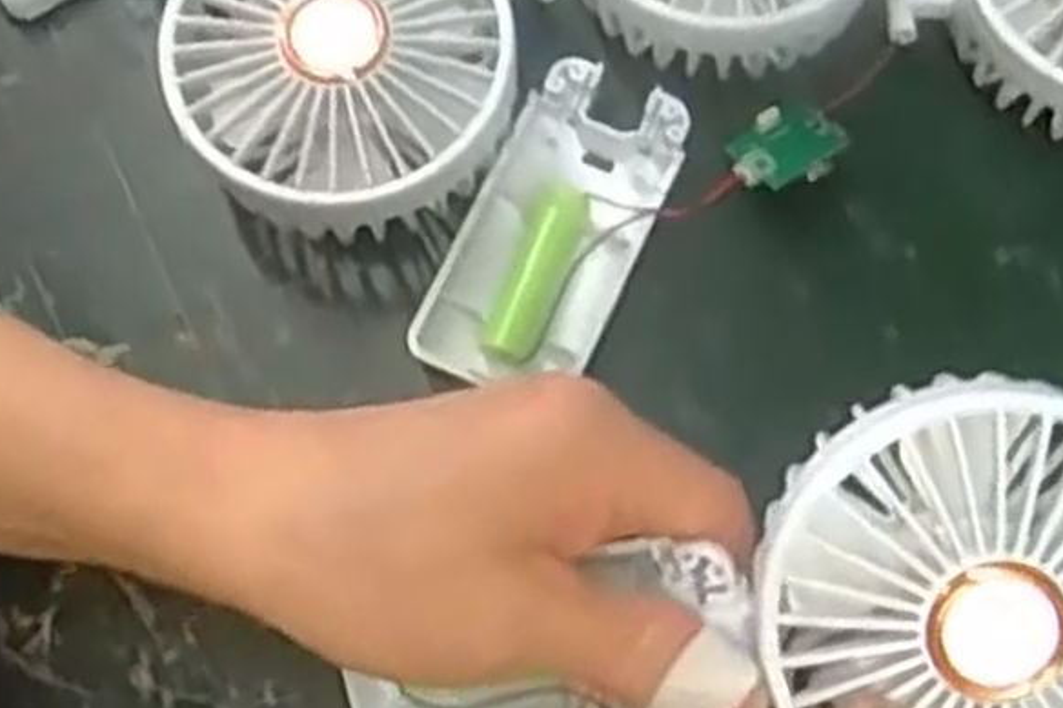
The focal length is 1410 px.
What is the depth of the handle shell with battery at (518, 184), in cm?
37.7
